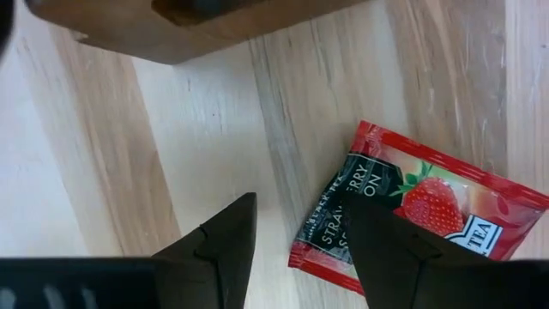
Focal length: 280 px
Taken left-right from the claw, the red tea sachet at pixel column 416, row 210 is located 4.3 cm right.
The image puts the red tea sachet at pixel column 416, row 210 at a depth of 10.4 cm.
